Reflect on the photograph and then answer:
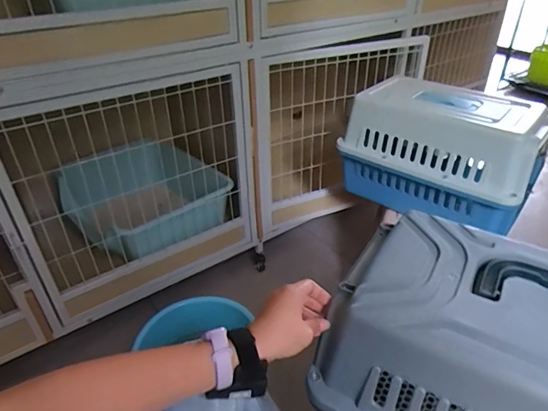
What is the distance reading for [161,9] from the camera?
811 millimetres

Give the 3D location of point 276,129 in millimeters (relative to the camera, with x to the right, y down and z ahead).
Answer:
(9, -211, 1158)

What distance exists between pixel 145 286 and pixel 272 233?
42.2cm

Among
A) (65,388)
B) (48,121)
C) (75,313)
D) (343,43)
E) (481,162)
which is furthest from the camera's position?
(343,43)

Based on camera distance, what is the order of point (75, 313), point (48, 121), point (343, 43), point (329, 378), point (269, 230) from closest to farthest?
point (329, 378) < point (48, 121) < point (75, 313) < point (343, 43) < point (269, 230)

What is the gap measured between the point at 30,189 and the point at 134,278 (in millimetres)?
356

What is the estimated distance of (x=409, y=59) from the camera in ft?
4.376

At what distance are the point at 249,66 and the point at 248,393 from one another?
77.4 centimetres

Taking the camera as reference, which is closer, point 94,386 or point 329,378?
point 94,386

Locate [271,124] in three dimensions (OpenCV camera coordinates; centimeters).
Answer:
(-0.7, -22.2, 114.1)

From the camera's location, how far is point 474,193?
0.927 m

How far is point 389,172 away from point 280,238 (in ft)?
1.698

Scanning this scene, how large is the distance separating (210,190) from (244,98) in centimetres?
27.0

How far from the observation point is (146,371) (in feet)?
1.314

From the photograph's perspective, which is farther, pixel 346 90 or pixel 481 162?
pixel 346 90

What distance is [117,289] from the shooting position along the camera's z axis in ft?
3.494

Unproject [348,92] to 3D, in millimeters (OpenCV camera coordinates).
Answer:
(217, -327, 1199)

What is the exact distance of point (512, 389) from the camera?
402 millimetres

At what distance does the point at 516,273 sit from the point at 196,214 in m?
0.813

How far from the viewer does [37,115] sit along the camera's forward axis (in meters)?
0.766

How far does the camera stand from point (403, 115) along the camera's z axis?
3.287 ft

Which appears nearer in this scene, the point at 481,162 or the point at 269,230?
the point at 481,162

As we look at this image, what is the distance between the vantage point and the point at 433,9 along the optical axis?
1316 millimetres
